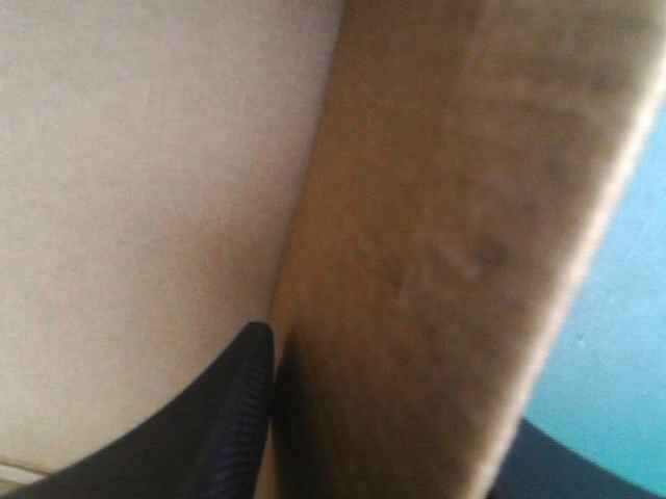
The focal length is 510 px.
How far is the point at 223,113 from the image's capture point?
0.145 m

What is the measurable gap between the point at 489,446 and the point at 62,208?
0.136 metres

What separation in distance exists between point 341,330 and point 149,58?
97mm

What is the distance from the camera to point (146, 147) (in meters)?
0.148

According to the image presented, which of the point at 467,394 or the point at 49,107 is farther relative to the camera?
the point at 49,107

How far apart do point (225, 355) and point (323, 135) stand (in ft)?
0.205

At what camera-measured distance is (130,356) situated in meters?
0.165

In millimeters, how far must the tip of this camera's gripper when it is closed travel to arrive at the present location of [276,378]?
16

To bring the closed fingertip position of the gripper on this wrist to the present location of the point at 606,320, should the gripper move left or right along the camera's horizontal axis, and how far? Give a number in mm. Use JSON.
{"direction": "right", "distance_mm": 83}

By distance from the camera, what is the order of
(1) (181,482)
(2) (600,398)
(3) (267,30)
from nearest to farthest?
(1) (181,482)
(3) (267,30)
(2) (600,398)

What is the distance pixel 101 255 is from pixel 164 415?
9.1 centimetres

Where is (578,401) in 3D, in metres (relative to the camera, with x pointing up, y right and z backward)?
(-0.057, 0.079, -0.166)

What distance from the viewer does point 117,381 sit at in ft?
0.548

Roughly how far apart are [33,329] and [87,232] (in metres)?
0.038

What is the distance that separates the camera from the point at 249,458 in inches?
3.75

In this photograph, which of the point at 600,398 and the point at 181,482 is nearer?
the point at 181,482

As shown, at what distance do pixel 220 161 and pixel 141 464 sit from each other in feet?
0.317

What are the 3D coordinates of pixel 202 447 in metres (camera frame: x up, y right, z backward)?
(-0.030, -0.018, -0.070)

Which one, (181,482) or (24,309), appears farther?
(24,309)

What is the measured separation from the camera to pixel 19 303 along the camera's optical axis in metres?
0.161

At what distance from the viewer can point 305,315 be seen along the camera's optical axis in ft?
0.372

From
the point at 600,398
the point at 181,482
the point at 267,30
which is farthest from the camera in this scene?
the point at 600,398

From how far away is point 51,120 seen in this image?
146 millimetres

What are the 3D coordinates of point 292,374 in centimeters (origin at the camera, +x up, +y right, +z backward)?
(-3.3, -0.9, -11.2)

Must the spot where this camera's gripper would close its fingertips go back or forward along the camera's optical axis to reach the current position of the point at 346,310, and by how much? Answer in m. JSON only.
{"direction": "back", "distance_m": 0.031}

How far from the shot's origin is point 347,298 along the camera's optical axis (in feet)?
0.301

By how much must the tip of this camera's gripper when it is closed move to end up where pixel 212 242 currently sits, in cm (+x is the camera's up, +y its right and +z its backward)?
(2.7, -3.7, -3.3)
